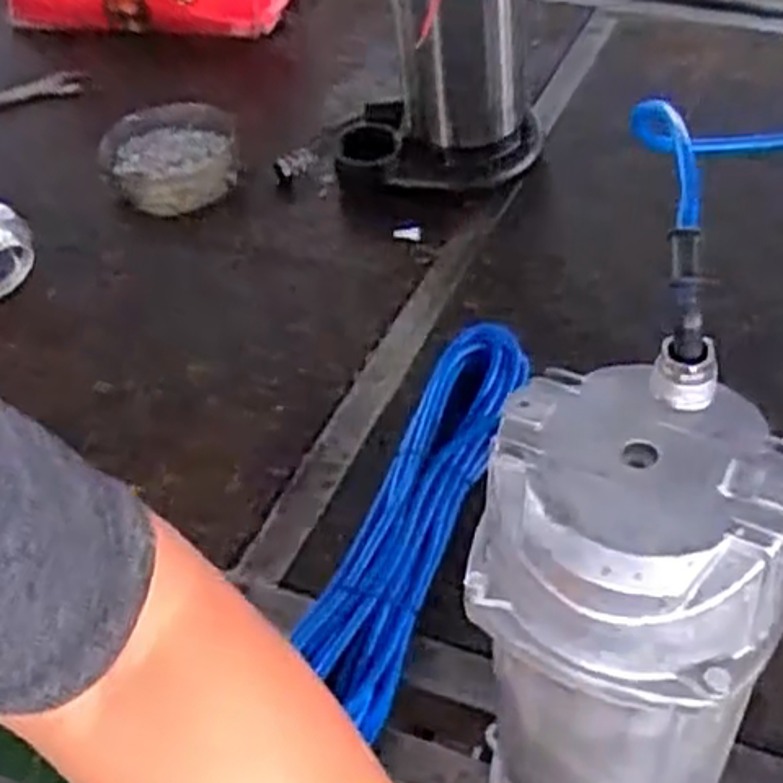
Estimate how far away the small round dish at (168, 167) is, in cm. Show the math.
Endpoints: (97, 159), (238, 159)
True span ≈ 14.6 cm
Span in pixels = 238 - 97 = 141 px
Focal length ≈ 1030 px
Distance from the camera = focal length × true span / span in pixels = 1030 × 14.6 / 141 = 106.7 cm
